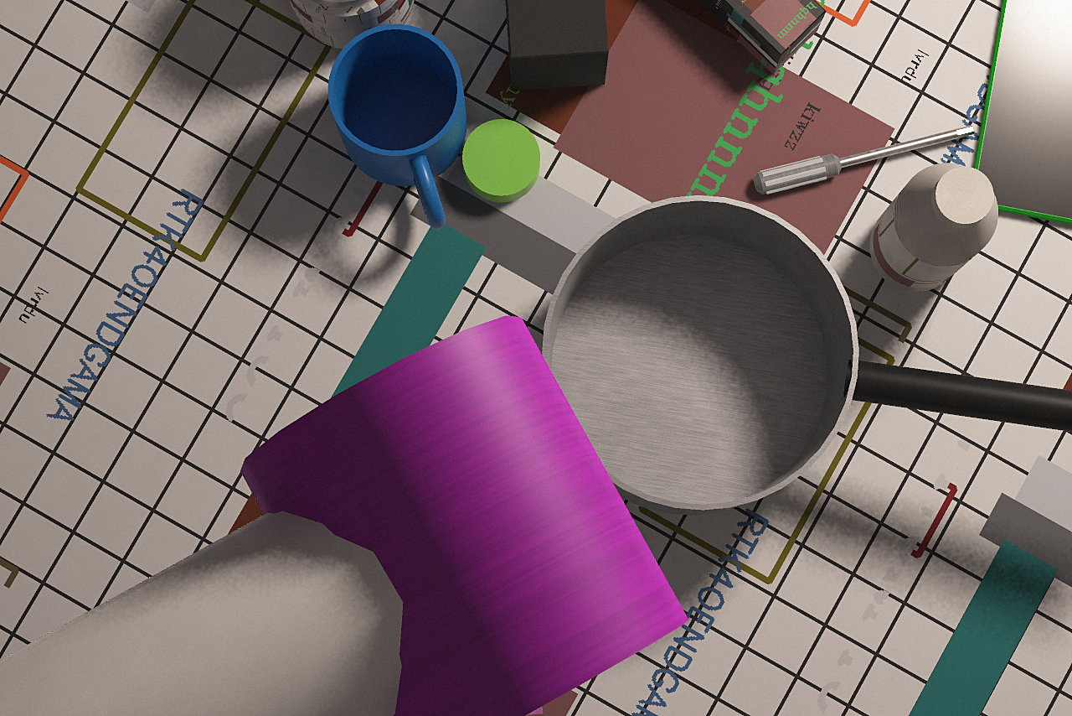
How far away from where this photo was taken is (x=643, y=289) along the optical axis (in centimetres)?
134.4

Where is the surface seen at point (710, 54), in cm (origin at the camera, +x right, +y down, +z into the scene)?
(10.2, -17.8, 136.5)

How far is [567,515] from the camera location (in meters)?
0.699

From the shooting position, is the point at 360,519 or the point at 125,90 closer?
the point at 360,519

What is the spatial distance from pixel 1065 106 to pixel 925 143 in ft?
0.280

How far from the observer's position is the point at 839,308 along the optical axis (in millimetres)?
1268

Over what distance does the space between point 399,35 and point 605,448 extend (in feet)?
0.857

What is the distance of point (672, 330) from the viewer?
4.400 ft

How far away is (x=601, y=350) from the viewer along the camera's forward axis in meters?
1.340

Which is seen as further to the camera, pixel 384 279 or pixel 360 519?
pixel 384 279

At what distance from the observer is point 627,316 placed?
52.84 inches

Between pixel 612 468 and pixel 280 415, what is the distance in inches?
7.62

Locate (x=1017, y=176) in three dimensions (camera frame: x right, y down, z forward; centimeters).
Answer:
(27.9, -10.5, 134.8)

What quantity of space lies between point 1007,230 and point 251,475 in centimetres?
73.4

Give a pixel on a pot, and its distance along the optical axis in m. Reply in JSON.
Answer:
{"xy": [729, 356], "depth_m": 1.339}

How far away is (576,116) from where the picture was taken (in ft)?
4.463

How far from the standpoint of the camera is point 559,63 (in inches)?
51.38

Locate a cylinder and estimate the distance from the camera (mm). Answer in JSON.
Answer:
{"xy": [501, 160], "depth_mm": 1336}
